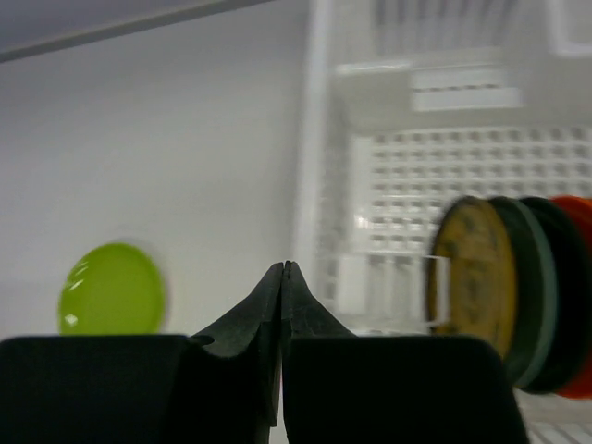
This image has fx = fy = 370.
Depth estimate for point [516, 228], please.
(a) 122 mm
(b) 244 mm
b

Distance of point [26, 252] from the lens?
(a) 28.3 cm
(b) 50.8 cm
b

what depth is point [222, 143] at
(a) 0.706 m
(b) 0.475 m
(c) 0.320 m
b

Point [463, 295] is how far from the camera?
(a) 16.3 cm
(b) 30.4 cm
b

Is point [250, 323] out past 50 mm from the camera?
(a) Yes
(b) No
a

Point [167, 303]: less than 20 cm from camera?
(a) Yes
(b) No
b

